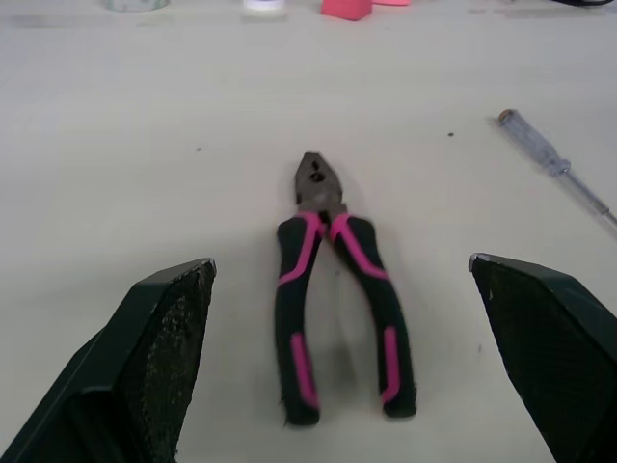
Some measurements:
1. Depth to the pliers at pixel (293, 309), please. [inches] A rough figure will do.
The distance between the lens and the pliers at pixel (293, 309) is 6 in.
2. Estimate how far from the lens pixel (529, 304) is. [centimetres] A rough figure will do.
Pixel (529, 304) appears at a camera distance of 8 cm.
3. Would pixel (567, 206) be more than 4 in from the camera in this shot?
yep
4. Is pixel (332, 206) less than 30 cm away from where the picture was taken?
yep
